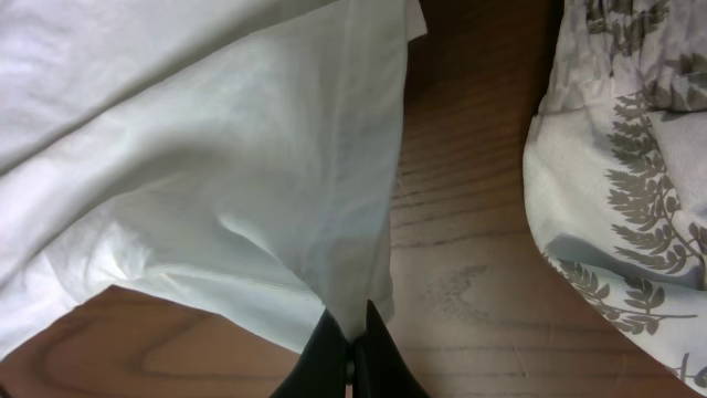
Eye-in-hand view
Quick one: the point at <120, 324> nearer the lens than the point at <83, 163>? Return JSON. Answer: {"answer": false}
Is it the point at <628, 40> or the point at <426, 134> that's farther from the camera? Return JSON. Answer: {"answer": "point at <426, 134>"}
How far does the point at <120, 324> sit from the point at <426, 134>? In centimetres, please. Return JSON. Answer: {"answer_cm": 24.6}
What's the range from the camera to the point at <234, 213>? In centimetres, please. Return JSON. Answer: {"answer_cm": 19.8}
